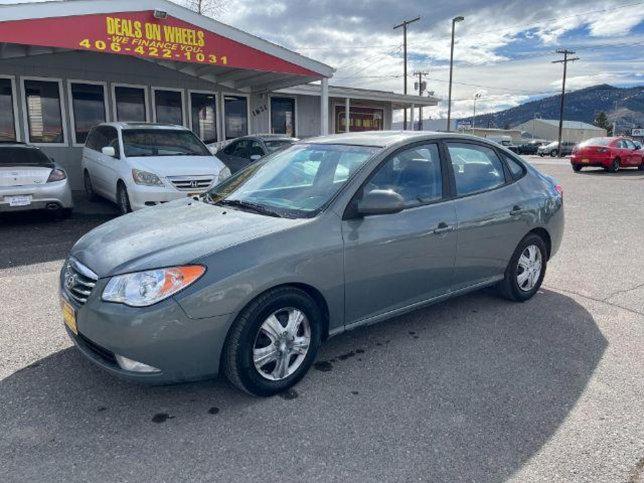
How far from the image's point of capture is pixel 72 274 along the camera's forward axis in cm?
312

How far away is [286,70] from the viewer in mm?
11461

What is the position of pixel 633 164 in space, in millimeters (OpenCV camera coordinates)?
(12990, -3213, 20766)

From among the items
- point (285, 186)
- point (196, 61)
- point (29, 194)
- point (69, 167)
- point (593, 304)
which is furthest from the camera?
point (69, 167)

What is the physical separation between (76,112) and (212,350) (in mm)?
12095

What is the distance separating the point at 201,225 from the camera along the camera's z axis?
324 centimetres

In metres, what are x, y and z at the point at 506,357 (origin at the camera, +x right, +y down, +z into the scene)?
(1.35, 0.85, 3.64)

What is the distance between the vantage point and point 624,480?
237cm

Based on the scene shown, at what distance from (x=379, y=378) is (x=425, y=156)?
5.85 feet

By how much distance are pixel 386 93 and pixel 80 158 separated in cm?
1138

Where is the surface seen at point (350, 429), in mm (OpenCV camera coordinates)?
(159, 1036, 2754)

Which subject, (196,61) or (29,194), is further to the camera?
(196,61)

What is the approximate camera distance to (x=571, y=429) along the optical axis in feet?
9.10

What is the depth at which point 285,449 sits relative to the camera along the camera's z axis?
8.44ft

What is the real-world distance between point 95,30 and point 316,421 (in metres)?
8.56

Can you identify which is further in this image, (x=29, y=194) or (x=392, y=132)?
(x=29, y=194)

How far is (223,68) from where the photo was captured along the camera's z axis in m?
13.1

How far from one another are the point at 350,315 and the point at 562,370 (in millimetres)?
1512

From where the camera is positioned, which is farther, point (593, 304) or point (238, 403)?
point (593, 304)

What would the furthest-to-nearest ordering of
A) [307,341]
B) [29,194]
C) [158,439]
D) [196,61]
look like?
1. [196,61]
2. [29,194]
3. [307,341]
4. [158,439]

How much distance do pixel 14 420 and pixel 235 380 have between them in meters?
1.23

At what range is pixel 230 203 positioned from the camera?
374 centimetres

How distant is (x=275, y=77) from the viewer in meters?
13.5
